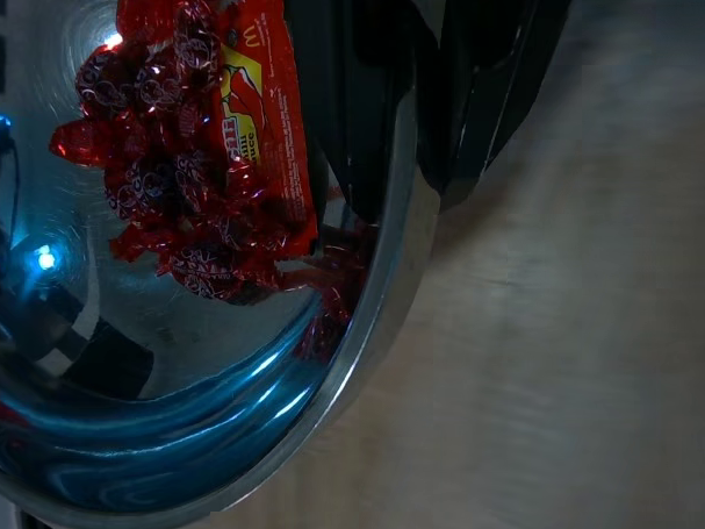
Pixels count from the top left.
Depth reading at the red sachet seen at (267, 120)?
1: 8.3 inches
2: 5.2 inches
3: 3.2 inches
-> 2
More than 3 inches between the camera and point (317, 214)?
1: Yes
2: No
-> 1
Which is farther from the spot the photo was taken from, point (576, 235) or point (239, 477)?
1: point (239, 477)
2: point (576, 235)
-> 2
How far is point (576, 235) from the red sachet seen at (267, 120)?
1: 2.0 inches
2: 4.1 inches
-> 2
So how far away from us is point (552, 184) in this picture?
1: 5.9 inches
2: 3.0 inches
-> 1
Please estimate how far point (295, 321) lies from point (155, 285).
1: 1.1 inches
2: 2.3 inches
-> 2
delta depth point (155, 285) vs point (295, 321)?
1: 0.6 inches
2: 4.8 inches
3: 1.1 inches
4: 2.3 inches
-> 3
